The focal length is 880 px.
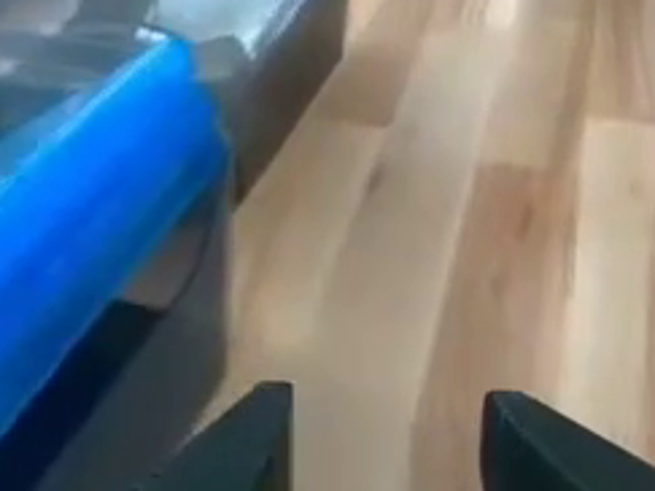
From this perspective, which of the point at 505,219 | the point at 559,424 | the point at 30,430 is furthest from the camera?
the point at 505,219

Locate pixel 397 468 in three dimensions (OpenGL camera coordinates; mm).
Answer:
(21, -68, -266)

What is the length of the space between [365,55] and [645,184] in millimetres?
170

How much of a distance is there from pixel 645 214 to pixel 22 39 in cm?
25.4

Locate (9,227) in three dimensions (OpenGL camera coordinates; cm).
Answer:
(-6.9, 0.4, -18.9)

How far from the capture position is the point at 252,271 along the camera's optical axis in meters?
0.339

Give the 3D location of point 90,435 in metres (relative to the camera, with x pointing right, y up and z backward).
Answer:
(-0.063, -0.051, -0.229)

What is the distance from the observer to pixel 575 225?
35.1 cm

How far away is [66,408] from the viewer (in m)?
0.219

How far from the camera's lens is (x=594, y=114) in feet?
1.356

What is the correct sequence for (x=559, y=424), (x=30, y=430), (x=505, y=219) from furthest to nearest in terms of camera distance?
(x=505, y=219) → (x=30, y=430) → (x=559, y=424)

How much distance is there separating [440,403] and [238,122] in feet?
0.454

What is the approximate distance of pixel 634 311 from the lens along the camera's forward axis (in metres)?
0.311

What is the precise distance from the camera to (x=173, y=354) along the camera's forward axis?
0.261m

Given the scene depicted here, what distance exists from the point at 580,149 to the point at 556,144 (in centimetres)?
1.1

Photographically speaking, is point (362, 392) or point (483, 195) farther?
point (483, 195)

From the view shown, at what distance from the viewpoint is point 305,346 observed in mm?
306

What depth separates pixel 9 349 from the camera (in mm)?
182

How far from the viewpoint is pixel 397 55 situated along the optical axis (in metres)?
0.468

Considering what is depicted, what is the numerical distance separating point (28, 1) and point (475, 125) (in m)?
0.229

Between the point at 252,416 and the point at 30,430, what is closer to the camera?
the point at 252,416

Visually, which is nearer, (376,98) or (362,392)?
(362,392)

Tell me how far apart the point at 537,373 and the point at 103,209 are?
0.157 meters
